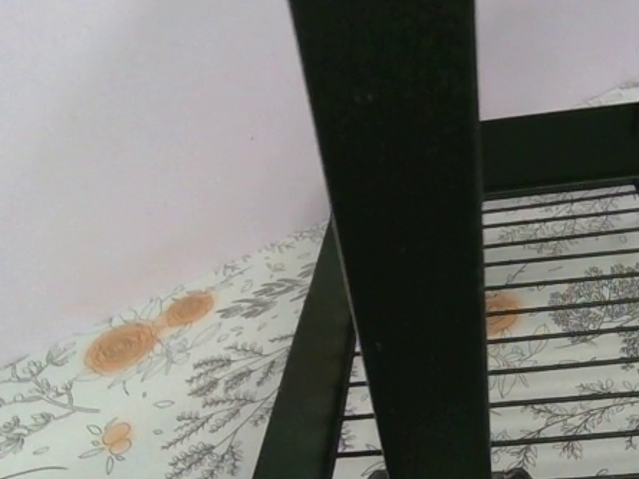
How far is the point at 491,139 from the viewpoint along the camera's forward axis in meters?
0.332

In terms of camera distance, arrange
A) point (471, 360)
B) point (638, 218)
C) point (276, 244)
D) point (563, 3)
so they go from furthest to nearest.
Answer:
point (563, 3)
point (276, 244)
point (638, 218)
point (471, 360)

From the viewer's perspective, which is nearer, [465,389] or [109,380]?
[465,389]

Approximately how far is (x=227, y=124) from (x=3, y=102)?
10.5 cm

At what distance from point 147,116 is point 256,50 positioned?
0.223 ft

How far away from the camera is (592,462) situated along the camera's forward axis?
8.75 inches

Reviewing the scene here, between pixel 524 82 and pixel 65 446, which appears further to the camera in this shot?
pixel 524 82

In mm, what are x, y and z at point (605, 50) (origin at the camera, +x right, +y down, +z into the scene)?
(225, -151, 468)

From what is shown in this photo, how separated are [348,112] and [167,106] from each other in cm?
31.8

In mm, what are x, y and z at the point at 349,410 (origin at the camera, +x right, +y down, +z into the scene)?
(14, 76, 275)

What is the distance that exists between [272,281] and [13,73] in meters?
0.160

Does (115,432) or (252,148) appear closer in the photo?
(115,432)

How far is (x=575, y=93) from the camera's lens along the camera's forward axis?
0.476m

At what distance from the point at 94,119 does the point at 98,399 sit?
0.140 metres

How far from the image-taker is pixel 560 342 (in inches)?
10.92

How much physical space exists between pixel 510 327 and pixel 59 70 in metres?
0.248

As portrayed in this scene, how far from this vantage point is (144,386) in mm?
331

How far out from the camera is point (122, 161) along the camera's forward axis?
1.165 feet

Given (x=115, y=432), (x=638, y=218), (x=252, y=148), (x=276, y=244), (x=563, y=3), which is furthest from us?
(x=563, y=3)

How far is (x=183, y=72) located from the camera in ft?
1.141

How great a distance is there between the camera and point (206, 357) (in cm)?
33.6

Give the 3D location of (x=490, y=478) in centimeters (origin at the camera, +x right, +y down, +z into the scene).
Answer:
(2.0, 2.8, 6.9)

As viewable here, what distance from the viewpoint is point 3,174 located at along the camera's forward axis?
33.5 cm
